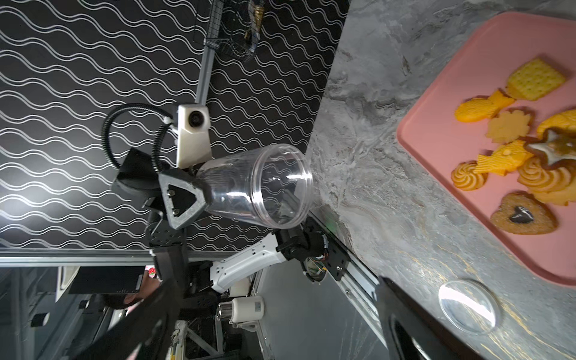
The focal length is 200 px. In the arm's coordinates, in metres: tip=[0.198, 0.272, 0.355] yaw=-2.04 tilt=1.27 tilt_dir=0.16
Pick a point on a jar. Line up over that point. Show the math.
Jar: at (255, 186)
Spot straight below the gripper: (534, 282)
Error right in the image ≈ -0.040 m
Error up in the image ≈ 0.064 m
Image right, in the arm's axes = (cos(yaw), sin(yaw)) = (cos(-2.04), sin(-2.04)) = (-0.452, -0.892)
Image up, in the arm's axes = (-sin(yaw), cos(yaw)) = (0.892, -0.452)
Move = error right × image right + error up × image up = -0.040 × (-0.452, -0.892) + 0.064 × (0.892, -0.452) = (0.075, 0.007) m
Target = tip + move = (0.198, 0.272) + (0.075, 0.007) = (0.273, 0.279) m
Length of the move = √(0.075² + 0.007²) = 0.075 m
Lined up to begin with (within 0.02 m)? 0.075 ≥ 0.02, so no
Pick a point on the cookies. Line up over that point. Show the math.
Cookies: at (510, 149)
Spot straight below the gripper: (534, 282)
Error right in the image ≈ 0.036 m (as if seen from straight overhead; perspective puts the point's pixel left of the landing spot)
Error up in the image ≈ 0.147 m
Image right, in the arm's axes = (cos(yaw), sin(yaw)) = (cos(-2.04), sin(-2.04)) = (-0.452, -0.892)
Image up, in the arm's axes = (-sin(yaw), cos(yaw)) = (0.892, -0.452)
Move = error right × image right + error up × image up = 0.036 × (-0.452, -0.892) + 0.147 × (0.892, -0.452) = (0.115, -0.099) m
Target = tip + move = (0.198, 0.272) + (0.115, -0.099) = (0.313, 0.173) m
Length of the move = √(0.115² + (-0.099)²) = 0.152 m
Lined up to begin with (within 0.02 m)? 0.152 ≥ 0.02, so no
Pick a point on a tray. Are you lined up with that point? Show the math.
Tray: at (437, 125)
Spot straight below the gripper: (534, 282)
Error right in the image ≈ -0.033 m
Error up in the image ≈ 0.236 m
Image right, in the arm's axes = (cos(yaw), sin(yaw)) = (cos(-2.04), sin(-2.04)) = (-0.452, -0.892)
Image up, in the arm's axes = (-sin(yaw), cos(yaw)) = (0.892, -0.452)
Move = error right × image right + error up × image up = -0.033 × (-0.452, -0.892) + 0.236 × (0.892, -0.452) = (0.225, -0.077) m
Target = tip + move = (0.198, 0.272) + (0.225, -0.077) = (0.423, 0.195) m
Length of the move = √(0.225² + (-0.077)²) = 0.238 m
Lined up (within 0.02 m)? 0.238 ≥ 0.02, so no
